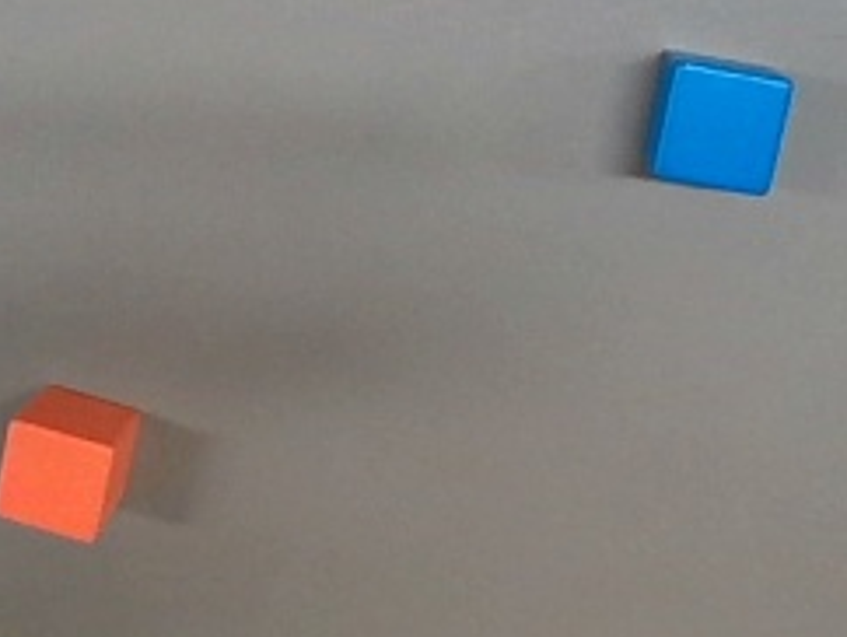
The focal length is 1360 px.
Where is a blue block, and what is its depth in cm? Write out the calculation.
Pixel: (719, 113)
Opposite edges: (655, 113), (782, 136)
Size in the image = sqrt((782 - 655)^2 + (136 - 113)^2) = 129 px
Real size ≈ 5.3 cm
Depth = focal length * real size / size in the image = 1360 * 5.3 / 129 = 55.9 cm
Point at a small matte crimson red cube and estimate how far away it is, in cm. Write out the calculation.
Pixel: (68, 456)
Opposite edges: (45, 531), (86, 393)
Size in the image = sqrt((86 - 45)^2 + (531 - 393)^2) = 144 px
Real size ≈ 6.7 cm
Depth = focal length * real size / size in the image = 1360 * 6.7 / 144 = 63.3 cm
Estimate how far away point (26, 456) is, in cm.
61.6
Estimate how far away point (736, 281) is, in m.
0.621
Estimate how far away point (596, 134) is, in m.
0.610
